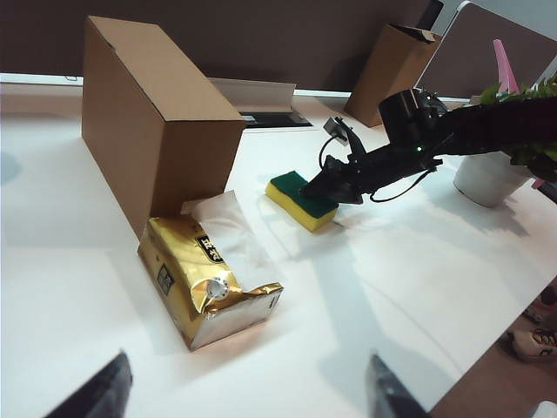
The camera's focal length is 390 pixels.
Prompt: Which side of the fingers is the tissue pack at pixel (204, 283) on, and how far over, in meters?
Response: 0.071 meters left.

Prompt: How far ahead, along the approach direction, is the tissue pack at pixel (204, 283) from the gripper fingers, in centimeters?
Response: 23.2 centimeters.

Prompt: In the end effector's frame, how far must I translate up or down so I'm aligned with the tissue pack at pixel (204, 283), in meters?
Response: 0.166 meters down.

